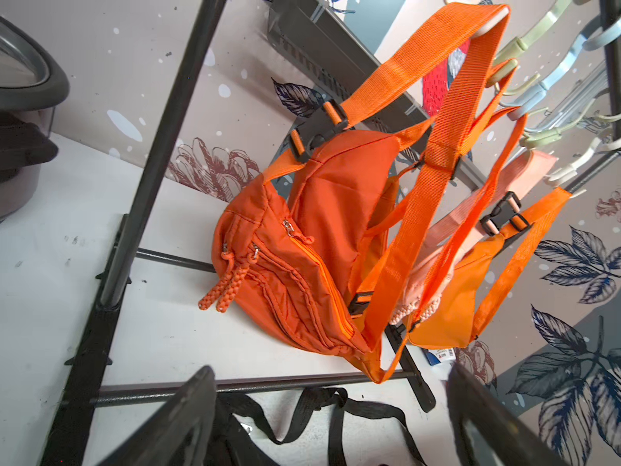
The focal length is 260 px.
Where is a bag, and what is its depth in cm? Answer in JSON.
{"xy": [296, 253], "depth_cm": 32.0}
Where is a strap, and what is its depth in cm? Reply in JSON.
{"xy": [459, 20], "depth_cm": 23.7}
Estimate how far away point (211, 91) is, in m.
0.521
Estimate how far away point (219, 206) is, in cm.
59.5
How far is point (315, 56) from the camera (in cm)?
38.5
